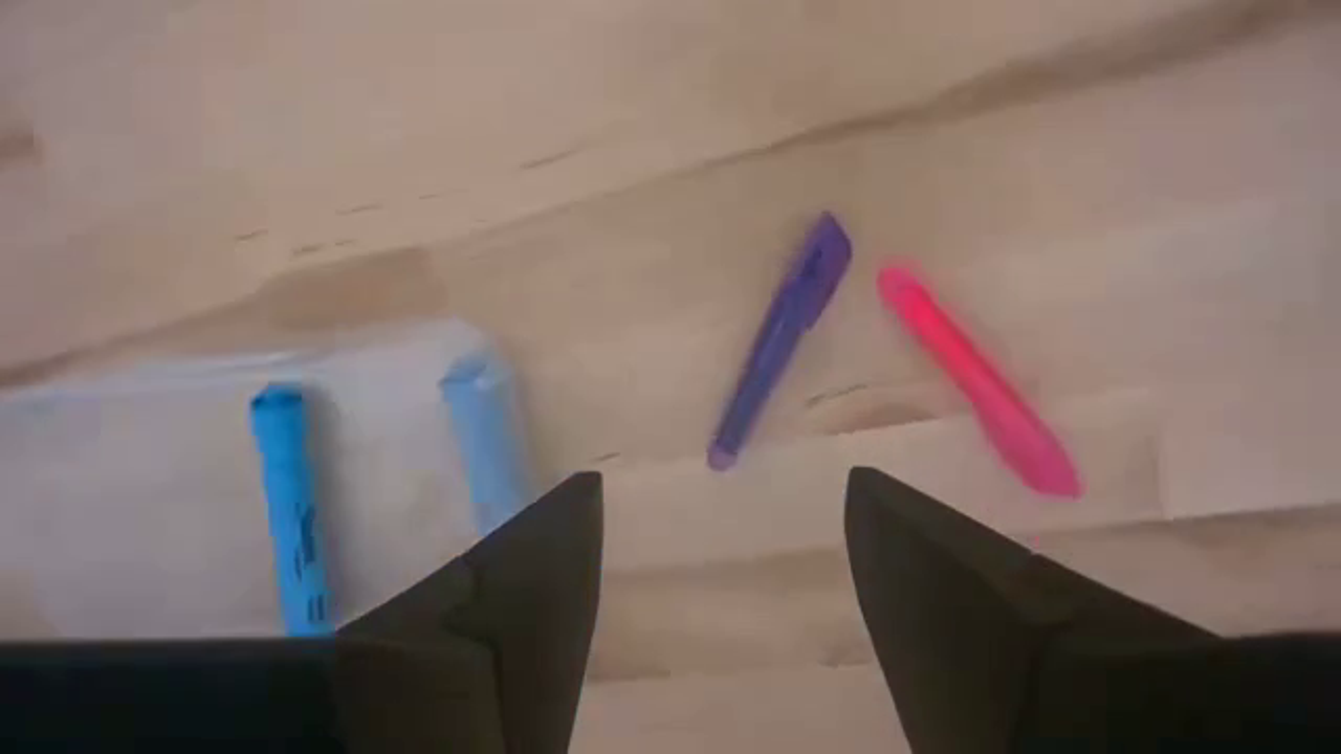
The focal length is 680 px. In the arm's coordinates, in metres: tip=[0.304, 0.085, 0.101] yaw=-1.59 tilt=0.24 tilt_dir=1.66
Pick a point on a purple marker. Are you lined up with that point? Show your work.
Purple marker: pixel (818, 271)
Spot straight below the gripper: (785, 311)
Error right in the image ≈ 0.009 m
Error up in the image ≈ 0.013 m
Image right, in the arm's axes = (cos(yaw), sin(yaw)) = (cos(-1.59), sin(-1.59)) = (-0.019, -1.000)
Image up, in the arm's axes = (-sin(yaw), cos(yaw)) = (1.000, -0.019)
Move = error right × image right + error up × image up = 0.009 × (-0.019, -1.000) + 0.013 × (1.000, -0.019) = (0.013, -0.009) m
Goal = tip + move = (0.304, 0.085) + (0.013, -0.009) = (0.317, 0.076) m
Length of the move = √(0.013² + (-0.009)²) = 0.016 m
Lined up (within 0.02 m)? 0.016 < 0.02, so yes
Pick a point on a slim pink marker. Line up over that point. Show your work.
Slim pink marker: pixel (1027, 442)
Spot straight below the gripper: (785, 311)
Error right in the image ≈ 0.076 m
Error up in the image ≈ -0.036 m
Image right, in the arm's axes = (cos(yaw), sin(yaw)) = (cos(-1.59), sin(-1.59)) = (-0.019, -1.000)
Image up, in the arm's axes = (-sin(yaw), cos(yaw)) = (1.000, -0.019)
Move = error right × image right + error up × image up = 0.076 × (-0.019, -1.000) + (-0.036) × (1.000, -0.019) = (-0.037, -0.075) m
Goal = tip + move = (0.304, 0.085) + (-0.037, -0.075) = (0.267, 0.010) m
Length of the move = √((-0.037)² + (-0.075)²) = 0.084 m
Lined up before the move (within 0.02 m)? 0.084 ≥ 0.02, so no
